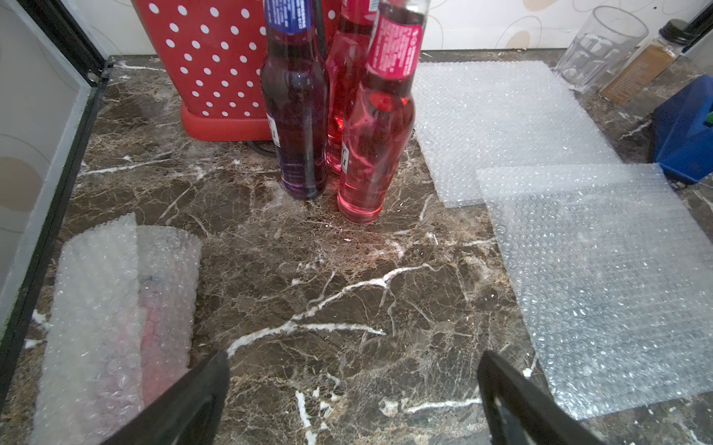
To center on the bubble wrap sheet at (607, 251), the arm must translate right.
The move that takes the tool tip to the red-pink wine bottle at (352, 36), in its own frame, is 0 centimeters left, 12 centimeters up and 17 centimeters forward.
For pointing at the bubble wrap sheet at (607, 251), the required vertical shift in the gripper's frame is down.
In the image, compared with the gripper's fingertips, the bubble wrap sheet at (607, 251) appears higher.
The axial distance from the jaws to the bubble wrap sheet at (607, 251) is 20 centimeters.
